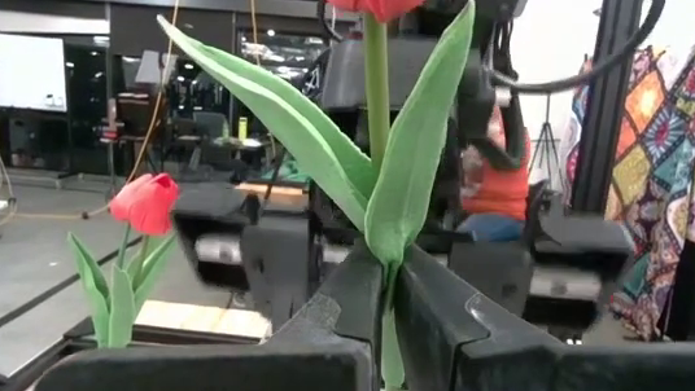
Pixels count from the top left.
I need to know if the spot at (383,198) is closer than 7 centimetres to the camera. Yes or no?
No
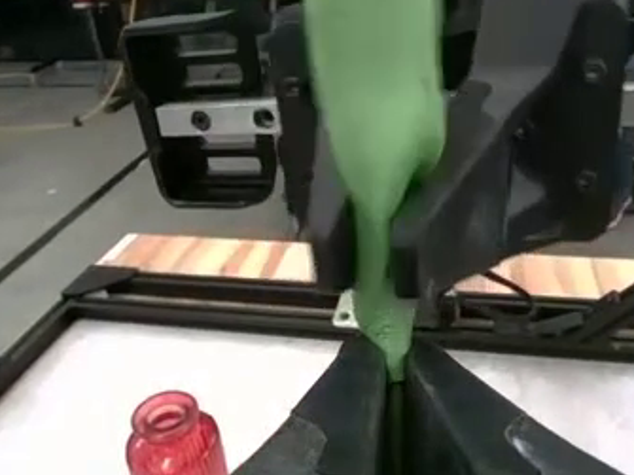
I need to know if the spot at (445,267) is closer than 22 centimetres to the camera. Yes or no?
Yes
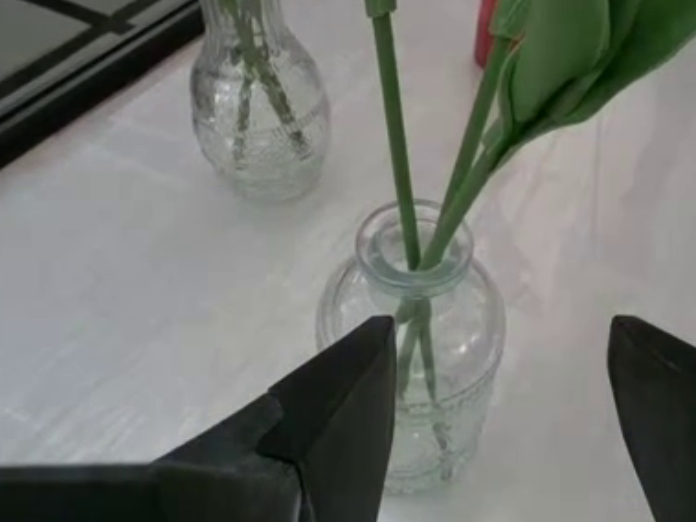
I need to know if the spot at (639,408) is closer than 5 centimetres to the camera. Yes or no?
No
